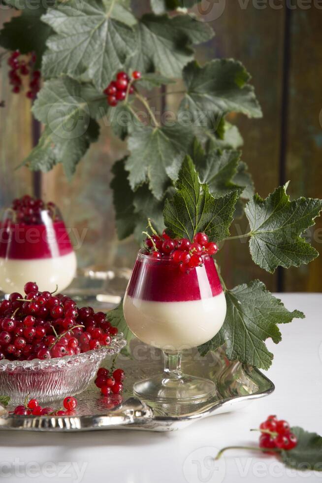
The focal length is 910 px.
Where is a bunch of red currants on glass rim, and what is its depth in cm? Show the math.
Location: (180, 249)
Opposite edges: (144, 244), (215, 253)
Size in the image = sqrt((215 - 144)^2 + (253 - 244)^2) = 72 px
True size ≈ 4.9 cm
Depth = focal length * true size / size in the image = 910 * 4.9 / 72 = 61.9 cm
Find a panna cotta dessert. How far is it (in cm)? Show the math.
Location: (175, 311)
Opposite edges: (173, 403), (176, 240)
Size in the image = sqrt((176 - 173)^2 + (403 - 240)^2) = 163 px
True size ≈ 11.2 cm
Depth = focal length * true size / size in the image = 910 * 11.2 / 163 = 62.5 cm
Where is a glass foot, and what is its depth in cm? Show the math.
Location: (175, 389)
Opposite edges: (134, 389), (215, 389)
Size in the image = 215 - 134 = 81 px
True size ≈ 5.7 cm
Depth = focal length * true size / size in the image = 910 * 5.7 / 81 = 64.0 cm
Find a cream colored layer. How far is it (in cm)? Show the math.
Location: (175, 321)
Opposite edges: (127, 322), (223, 320)
Size in the image = sqrt((223 - 127)^2 + (322 - 320)^2) = 96 px
True size ≈ 6.7 cm
Depth = focal length * true size / size in the image = 910 * 6.7 / 96 = 63.5 cm
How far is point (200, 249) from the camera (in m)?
0.61
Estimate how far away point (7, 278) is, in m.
0.82
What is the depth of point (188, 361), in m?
0.72
